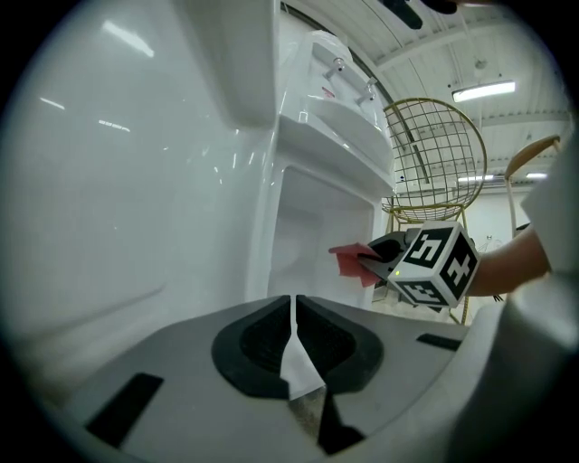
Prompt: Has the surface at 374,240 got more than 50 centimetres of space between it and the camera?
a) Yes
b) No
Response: b

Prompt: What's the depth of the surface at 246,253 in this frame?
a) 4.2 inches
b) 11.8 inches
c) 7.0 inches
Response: a

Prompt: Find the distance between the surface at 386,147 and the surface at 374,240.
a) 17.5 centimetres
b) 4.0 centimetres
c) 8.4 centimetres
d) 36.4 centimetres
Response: a

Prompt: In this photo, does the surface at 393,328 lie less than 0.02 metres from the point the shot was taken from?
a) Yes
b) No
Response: b

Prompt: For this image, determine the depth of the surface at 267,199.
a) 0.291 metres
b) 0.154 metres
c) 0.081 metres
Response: b

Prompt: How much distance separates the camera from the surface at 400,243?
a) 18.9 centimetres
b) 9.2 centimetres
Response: a

